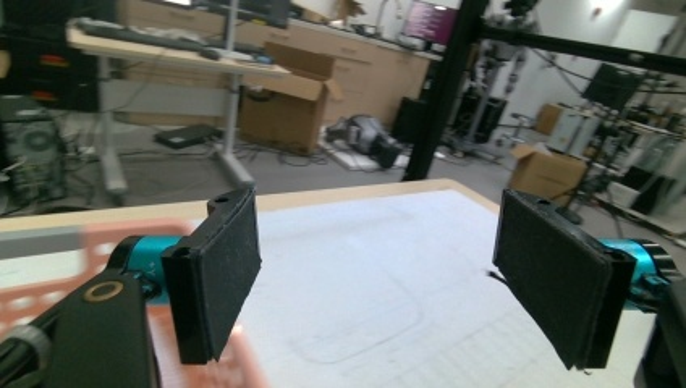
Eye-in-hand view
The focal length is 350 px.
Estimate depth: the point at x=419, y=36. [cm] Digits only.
350.4
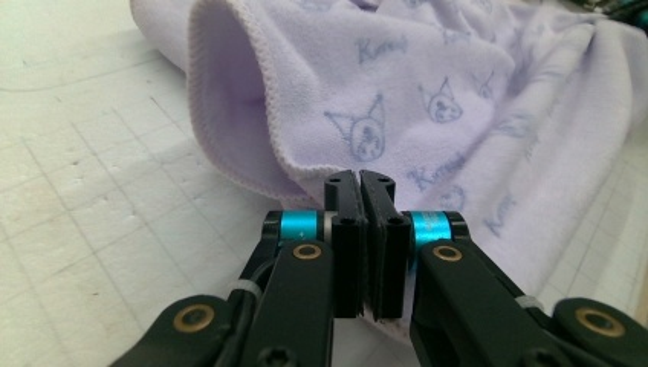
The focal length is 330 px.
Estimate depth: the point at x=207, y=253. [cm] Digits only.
13.3
